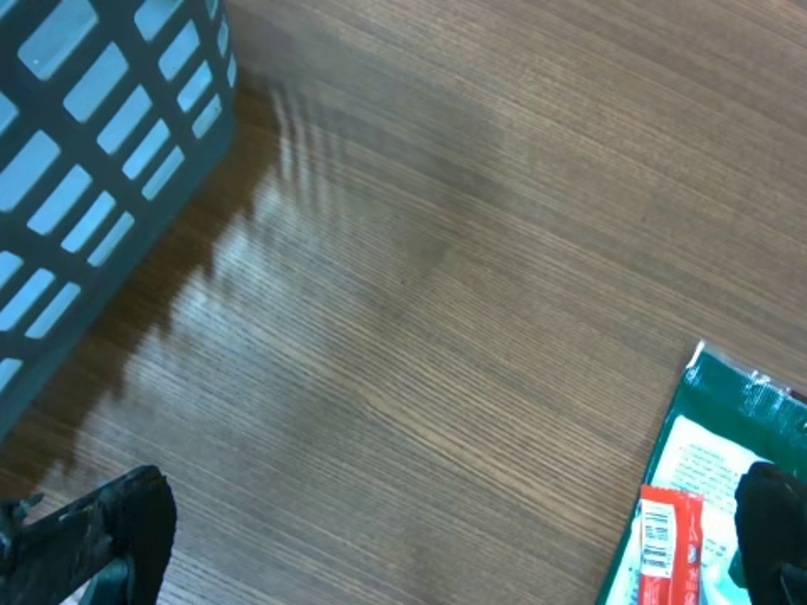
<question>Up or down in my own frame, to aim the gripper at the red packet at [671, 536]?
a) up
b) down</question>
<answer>b</answer>
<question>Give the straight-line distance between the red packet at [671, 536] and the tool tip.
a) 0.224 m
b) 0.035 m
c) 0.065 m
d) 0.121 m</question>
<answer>a</answer>
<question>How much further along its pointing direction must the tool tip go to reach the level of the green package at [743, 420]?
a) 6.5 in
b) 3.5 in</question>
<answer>a</answer>
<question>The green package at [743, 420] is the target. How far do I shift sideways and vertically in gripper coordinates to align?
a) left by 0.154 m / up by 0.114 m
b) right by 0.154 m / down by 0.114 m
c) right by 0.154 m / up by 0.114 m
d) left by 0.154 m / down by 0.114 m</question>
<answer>b</answer>
